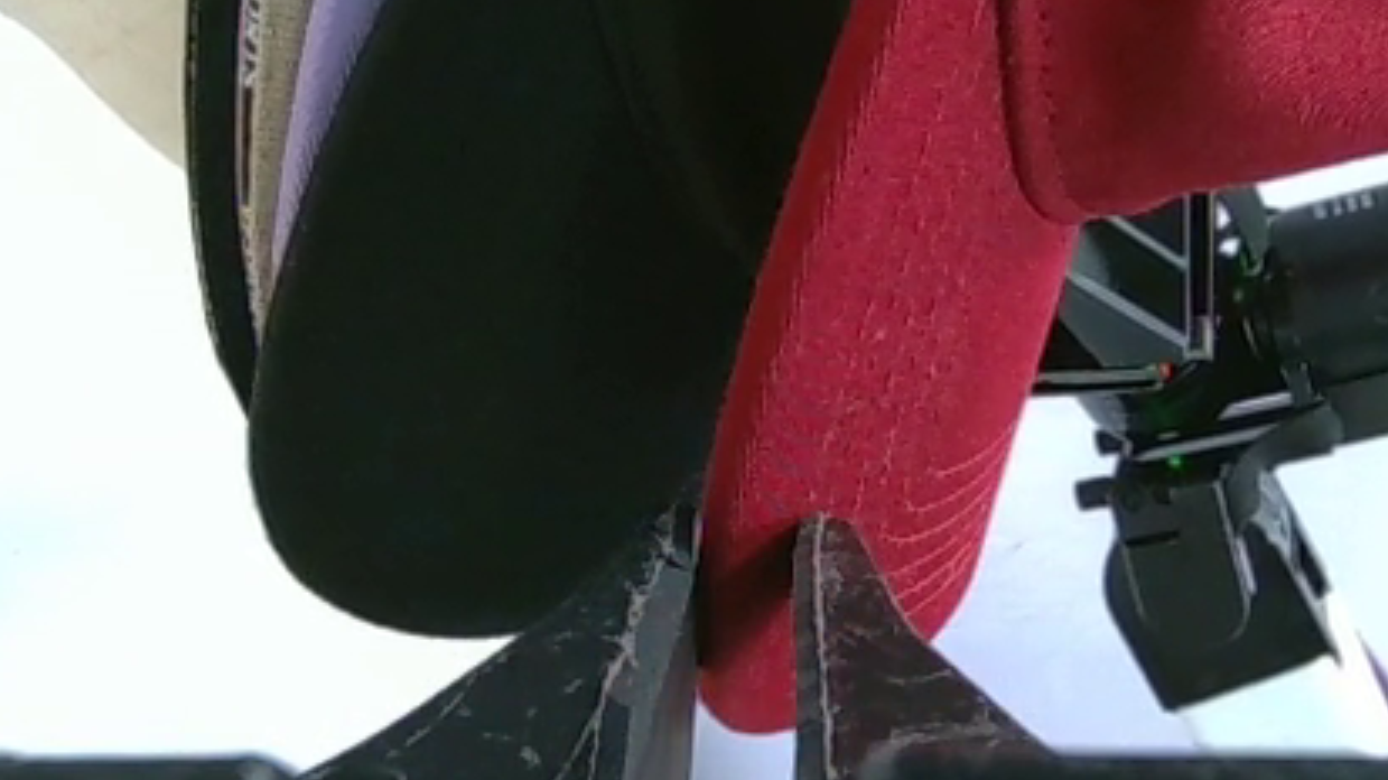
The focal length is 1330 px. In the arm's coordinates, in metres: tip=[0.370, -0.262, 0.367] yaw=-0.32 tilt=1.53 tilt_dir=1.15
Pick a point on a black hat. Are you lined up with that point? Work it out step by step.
Black hat: pixel (556, 183)
Spot straight below the gripper: left of the picture
Gap right in the picture ≈ -0.034 m (measured in the arm's xy plane; from this camera angle, the point appears right of the landing spot)
Gap up in the picture ≈ 0.029 m
Picture right, in the arm's axes = (cos(yaw), sin(yaw)) = (cos(-0.32), sin(-0.32)) = (0.949, -0.315)
Picture up, in the arm's axes = (-sin(yaw), cos(yaw)) = (0.315, 0.949)
Move = gap right × picture right + gap up × picture up = -0.034 × (0.949, -0.315) + 0.029 × (0.315, 0.949) = (-0.023, 0.038) m
Goal = tip + move = (0.370, -0.262) + (-0.023, 0.038) = (0.347, -0.224) m
Distance to move = √((-0.023)² + 0.038²) = 0.044 m
Lined up (within 0.02 m)? 0.044 ≥ 0.02, so no
